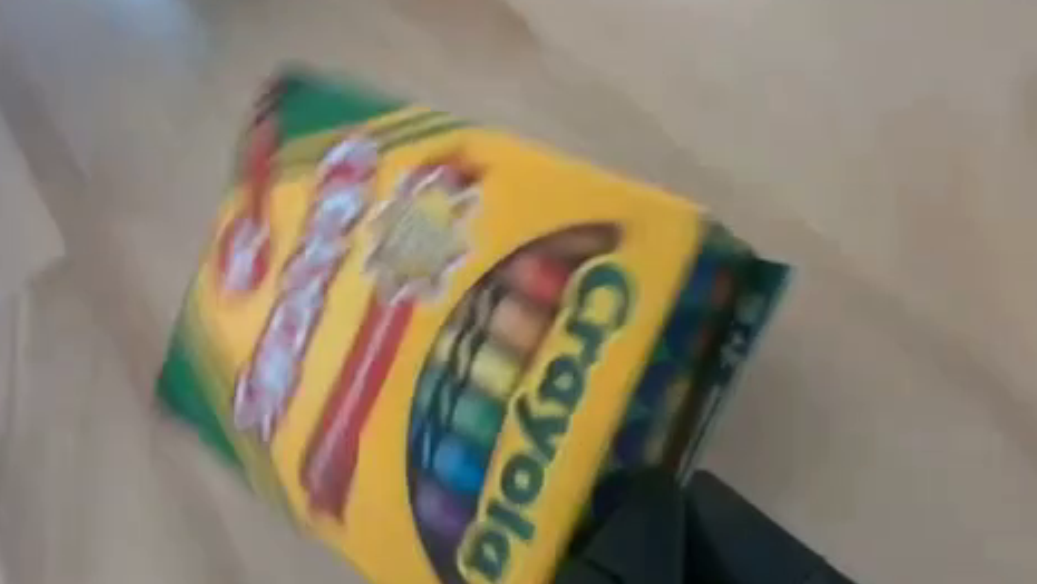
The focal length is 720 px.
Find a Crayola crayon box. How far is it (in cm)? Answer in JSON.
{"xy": [476, 315], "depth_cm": 10.6}
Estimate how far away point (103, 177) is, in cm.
21.8
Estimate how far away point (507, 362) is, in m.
0.102
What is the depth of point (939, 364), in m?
0.128
